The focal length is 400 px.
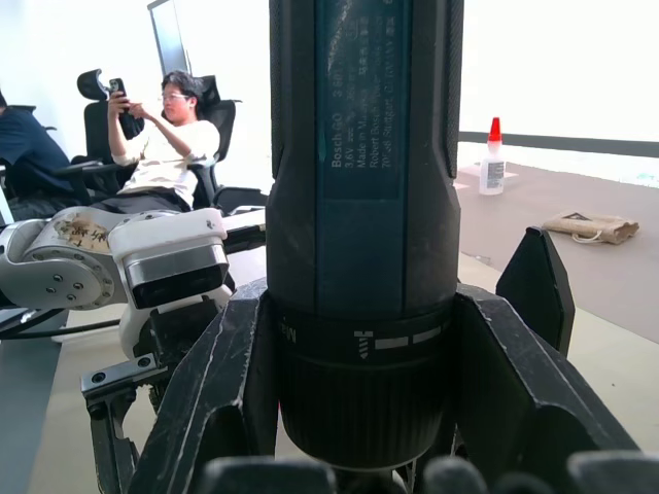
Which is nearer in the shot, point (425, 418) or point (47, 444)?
point (425, 418)

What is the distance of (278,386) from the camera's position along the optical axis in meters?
0.08

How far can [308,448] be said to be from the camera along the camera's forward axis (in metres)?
0.08

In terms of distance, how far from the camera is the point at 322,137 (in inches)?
2.65

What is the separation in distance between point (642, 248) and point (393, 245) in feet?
1.56

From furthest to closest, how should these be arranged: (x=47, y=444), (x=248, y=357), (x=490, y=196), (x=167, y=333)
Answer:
(x=490, y=196)
(x=47, y=444)
(x=167, y=333)
(x=248, y=357)

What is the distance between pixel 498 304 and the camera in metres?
0.07

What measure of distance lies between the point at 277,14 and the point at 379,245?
44mm

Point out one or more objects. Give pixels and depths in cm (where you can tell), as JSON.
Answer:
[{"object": "person", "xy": [169, 135]}, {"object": "screwdriver", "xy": [362, 206], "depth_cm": 6.8}]

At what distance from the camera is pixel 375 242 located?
6.9 cm

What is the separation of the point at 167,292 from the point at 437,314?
13.0cm

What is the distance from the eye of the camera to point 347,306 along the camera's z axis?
2.78 inches

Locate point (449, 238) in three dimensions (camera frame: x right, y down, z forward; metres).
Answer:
(0.021, -0.001, 0.073)

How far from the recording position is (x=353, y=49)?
0.215 feet

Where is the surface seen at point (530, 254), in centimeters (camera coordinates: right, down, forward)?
(6.3, 0.4, 13.0)

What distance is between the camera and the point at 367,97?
0.217ft

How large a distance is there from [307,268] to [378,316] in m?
0.01

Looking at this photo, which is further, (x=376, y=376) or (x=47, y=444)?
(x=47, y=444)
